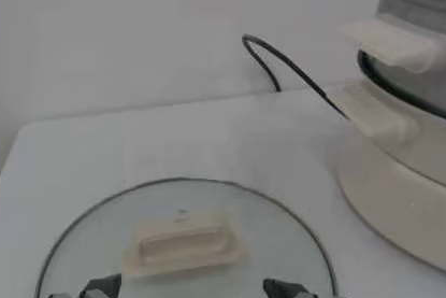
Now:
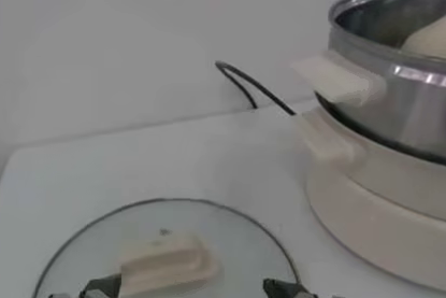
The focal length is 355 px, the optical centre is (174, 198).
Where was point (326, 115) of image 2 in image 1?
[373, 87]
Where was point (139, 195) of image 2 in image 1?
[156, 173]
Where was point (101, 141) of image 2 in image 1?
[116, 118]
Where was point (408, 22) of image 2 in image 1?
out of view
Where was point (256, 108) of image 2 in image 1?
[280, 91]
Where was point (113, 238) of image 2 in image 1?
[128, 216]
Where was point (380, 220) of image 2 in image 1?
[428, 205]
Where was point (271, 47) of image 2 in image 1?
[300, 25]
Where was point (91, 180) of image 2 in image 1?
[105, 156]
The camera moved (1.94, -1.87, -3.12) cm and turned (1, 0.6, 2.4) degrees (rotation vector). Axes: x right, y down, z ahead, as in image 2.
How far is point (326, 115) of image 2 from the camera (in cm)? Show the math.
In image 1: (373, 87)
Lens distortion: small
With the camera's turn undone = (373, 87) rotated by (-1, -0.6, -2.4) degrees = (362, 86)
Parallax in x = 362 - 326 = 36 px
Pixels from centre = 362 - 174 = 188 px
Depth = (focal length * move right - pixels from centre * move ahead) / parallax = (355 * 1.94 - 188 * (-3.12)) / 36 = (688.7 - (-586.56)) / 36 = 1275.26 / 36 = 35.4 cm
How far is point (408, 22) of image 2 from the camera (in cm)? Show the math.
In image 1: out of view, so can't triangulate
Depth ≈ 40.7 cm
